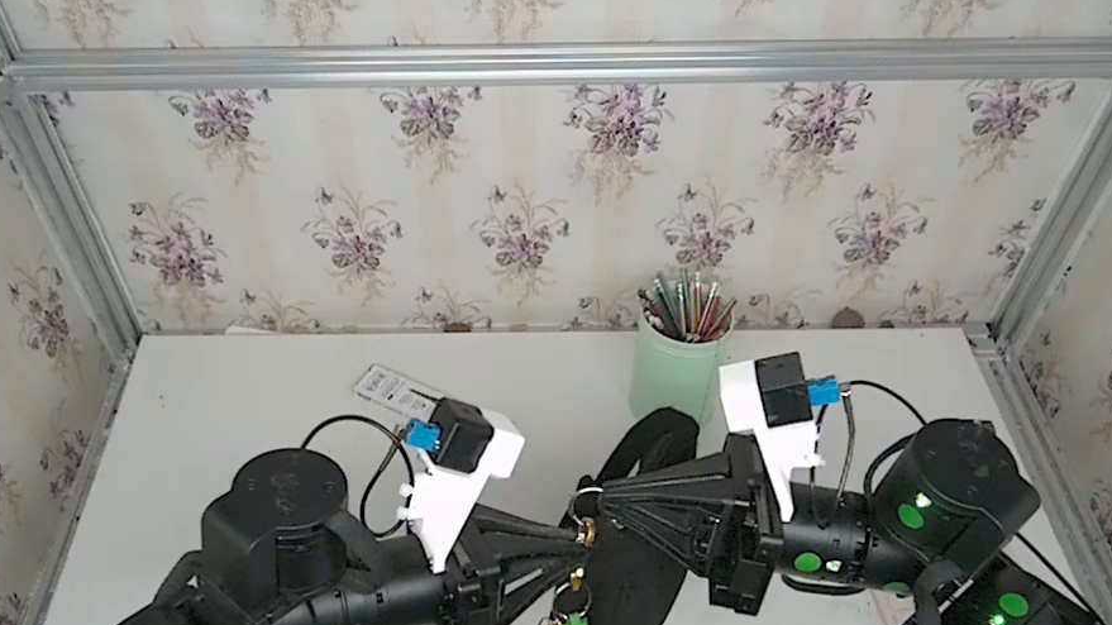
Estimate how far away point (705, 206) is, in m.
1.145
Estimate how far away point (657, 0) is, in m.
0.951
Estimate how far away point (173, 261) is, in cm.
119.0
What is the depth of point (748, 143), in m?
1.077
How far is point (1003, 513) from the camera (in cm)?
47.0
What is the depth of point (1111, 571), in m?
1.062
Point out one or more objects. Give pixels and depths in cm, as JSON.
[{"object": "black knitted shoulder bag", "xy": [629, 591], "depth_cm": 55.7}, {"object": "aluminium frame profile", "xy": [895, 52], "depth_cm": 96.4}, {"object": "green pencil cup", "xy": [663, 367], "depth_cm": 105.5}, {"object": "coloured pencils bunch", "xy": [691, 309], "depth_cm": 107.3}]
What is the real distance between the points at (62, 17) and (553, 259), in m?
0.599
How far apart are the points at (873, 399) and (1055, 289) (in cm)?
77.5
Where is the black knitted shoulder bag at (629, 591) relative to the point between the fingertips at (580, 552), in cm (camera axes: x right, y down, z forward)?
2.8, 1.9, -3.4
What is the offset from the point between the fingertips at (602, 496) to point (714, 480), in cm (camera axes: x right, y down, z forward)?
6.4, -1.2, -2.3
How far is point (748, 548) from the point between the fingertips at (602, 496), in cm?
9.3
